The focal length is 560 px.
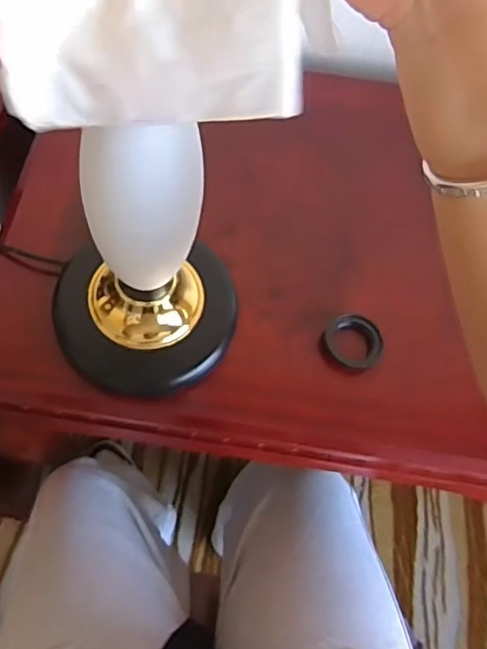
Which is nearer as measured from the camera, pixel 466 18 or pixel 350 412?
pixel 466 18

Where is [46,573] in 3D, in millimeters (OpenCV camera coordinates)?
(-220, 272, 616)

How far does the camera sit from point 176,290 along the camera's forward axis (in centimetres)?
50.8

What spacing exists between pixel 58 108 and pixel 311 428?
1.303ft

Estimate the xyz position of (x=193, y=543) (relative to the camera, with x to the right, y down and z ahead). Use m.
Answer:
(-0.111, 0.442, 1.168)

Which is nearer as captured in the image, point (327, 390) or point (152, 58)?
point (152, 58)

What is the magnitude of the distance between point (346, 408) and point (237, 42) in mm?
407

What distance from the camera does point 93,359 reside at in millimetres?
504

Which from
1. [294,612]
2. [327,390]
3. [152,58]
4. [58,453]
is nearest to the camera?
[152,58]

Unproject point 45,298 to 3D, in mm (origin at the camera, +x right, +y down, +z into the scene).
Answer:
(-200, -27, 535)

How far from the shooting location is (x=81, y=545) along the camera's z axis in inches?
25.25

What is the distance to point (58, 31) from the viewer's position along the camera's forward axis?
0.206 meters

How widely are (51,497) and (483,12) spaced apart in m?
0.666

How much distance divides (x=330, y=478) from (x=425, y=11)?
642 millimetres

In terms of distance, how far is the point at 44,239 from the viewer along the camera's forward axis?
0.570m

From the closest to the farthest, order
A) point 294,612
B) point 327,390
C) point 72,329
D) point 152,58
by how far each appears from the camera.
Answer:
point 152,58 → point 72,329 → point 327,390 → point 294,612

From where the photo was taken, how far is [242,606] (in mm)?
664

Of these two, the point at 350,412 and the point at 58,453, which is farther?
the point at 58,453

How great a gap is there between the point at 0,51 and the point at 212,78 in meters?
0.085

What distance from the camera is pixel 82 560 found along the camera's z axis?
63.2 centimetres

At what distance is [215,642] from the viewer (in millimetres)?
665

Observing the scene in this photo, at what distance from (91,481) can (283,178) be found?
44.7 centimetres

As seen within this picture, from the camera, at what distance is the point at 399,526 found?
123.9 centimetres
